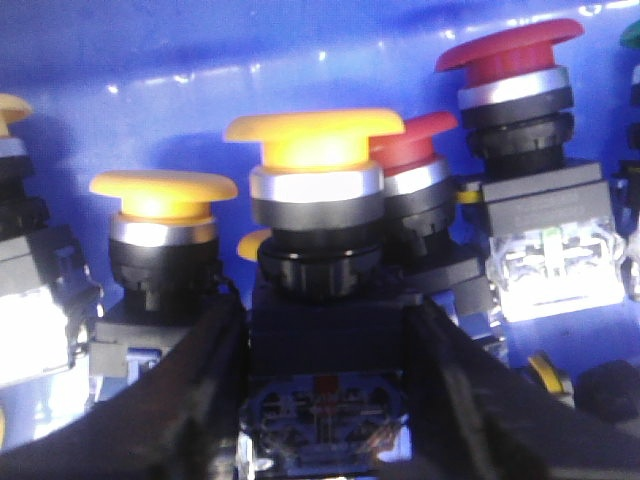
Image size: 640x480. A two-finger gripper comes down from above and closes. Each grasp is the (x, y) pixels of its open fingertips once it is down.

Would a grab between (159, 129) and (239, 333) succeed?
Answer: Yes

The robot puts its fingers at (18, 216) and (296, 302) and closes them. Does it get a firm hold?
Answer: No

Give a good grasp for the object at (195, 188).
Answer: [[183, 133], [188, 387]]

